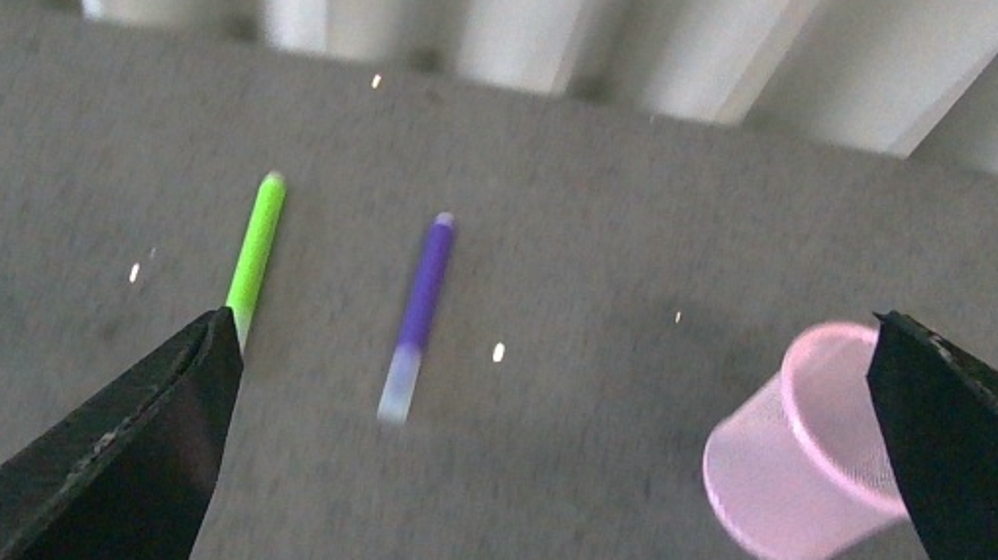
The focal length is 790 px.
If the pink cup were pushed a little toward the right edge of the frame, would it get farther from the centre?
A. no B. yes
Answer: B. yes
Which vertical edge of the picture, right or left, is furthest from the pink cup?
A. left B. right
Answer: A. left
